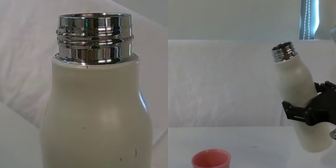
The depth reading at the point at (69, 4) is 22.9 inches.
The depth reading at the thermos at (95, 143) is 5.1 inches.
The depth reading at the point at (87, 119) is 5.1 inches.
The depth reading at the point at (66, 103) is 5.3 inches.
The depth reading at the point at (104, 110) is 5.1 inches.
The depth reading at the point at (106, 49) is 4.9 inches.
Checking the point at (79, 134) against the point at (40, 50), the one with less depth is the point at (79, 134).
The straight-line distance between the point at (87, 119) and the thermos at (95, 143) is 0.5 inches.
